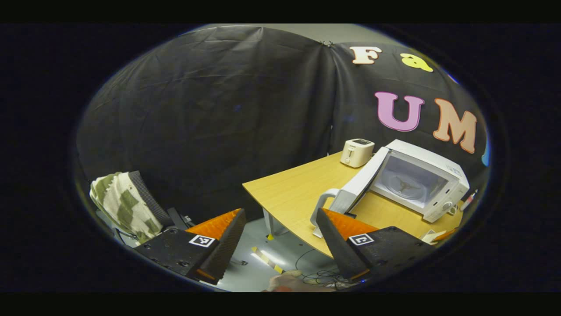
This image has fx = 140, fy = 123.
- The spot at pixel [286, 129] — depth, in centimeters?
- 75.1 centimeters
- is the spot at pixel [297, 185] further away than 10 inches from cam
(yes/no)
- Yes
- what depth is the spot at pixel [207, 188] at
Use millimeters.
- 667 millimeters
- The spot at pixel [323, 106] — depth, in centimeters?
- 80.6 centimeters
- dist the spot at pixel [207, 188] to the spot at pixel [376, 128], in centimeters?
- 104.4 centimeters
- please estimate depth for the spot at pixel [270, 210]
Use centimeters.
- 41.9 centimeters
